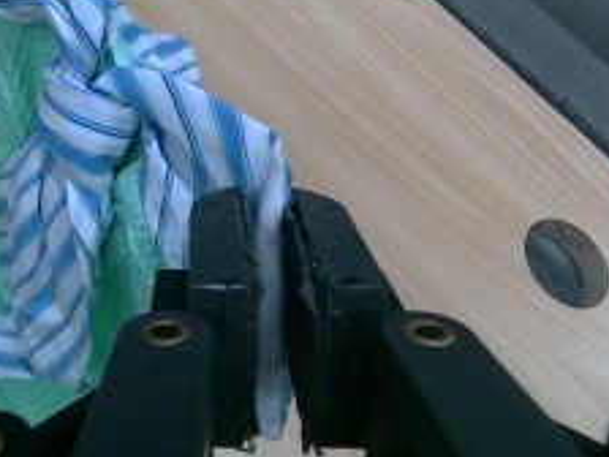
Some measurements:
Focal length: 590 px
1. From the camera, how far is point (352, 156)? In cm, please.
30.7 centimetres.
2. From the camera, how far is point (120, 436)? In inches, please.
Maybe 2.1 inches.
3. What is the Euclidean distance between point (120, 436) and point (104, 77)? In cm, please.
The distance is about 6.0 centimetres.
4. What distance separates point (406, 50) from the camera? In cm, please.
Depth: 35.3 centimetres.
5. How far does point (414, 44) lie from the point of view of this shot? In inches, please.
Around 14.1 inches.
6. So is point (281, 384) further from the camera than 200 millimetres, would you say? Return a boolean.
false
